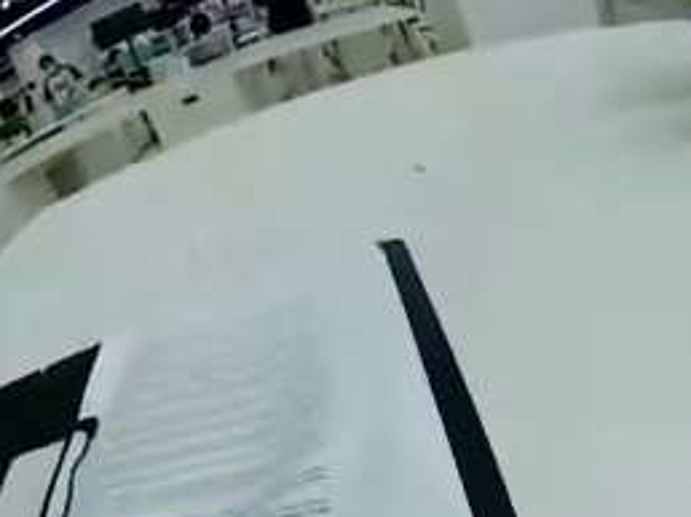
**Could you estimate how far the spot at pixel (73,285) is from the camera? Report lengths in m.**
0.571 meters

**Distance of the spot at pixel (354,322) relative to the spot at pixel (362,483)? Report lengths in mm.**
118 millimeters

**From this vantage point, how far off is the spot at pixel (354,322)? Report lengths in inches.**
12.2 inches

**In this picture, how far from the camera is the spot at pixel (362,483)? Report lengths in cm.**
20.4 centimeters

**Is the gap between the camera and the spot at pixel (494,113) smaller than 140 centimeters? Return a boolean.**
True

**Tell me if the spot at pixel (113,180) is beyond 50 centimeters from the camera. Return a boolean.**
True

